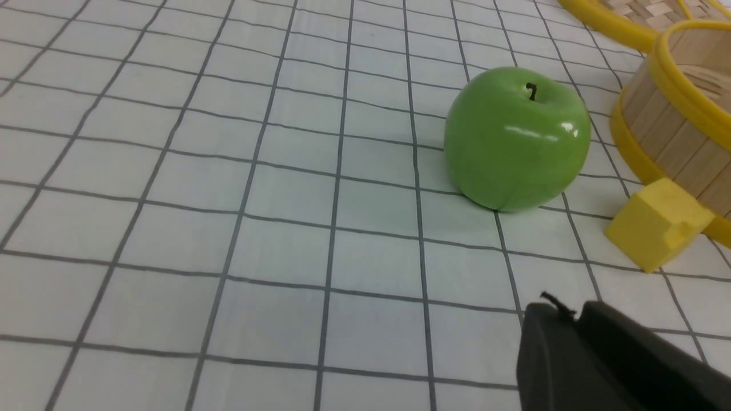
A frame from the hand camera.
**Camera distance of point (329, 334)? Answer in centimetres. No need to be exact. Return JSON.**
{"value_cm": 23}

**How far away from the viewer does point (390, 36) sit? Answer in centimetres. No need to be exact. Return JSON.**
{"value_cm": 43}

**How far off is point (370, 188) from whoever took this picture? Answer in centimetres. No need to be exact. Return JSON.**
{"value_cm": 30}

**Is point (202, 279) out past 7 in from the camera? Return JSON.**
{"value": true}

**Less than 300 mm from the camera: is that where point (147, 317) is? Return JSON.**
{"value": true}

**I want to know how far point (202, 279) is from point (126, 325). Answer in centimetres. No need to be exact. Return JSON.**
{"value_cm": 4}

